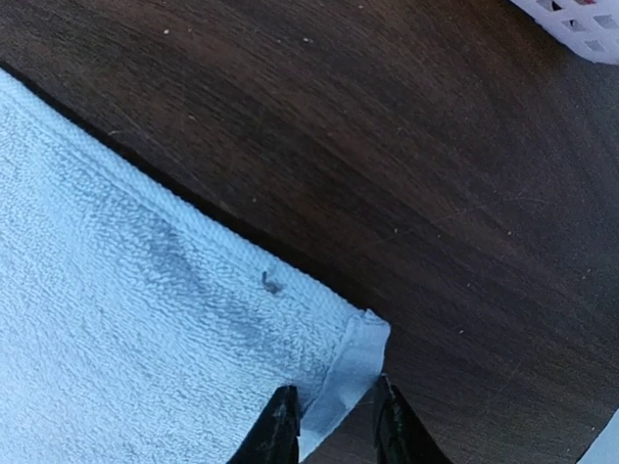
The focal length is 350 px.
(1) Current distance from fingertips to the towel @ (153, 330)? (in inches)
Solution: Looks like 2.2 inches.
(2) How far are you from the white basket @ (598, 13)? Measure from the fingertips. (in inches)
Solution: About 5.2 inches straight-line.
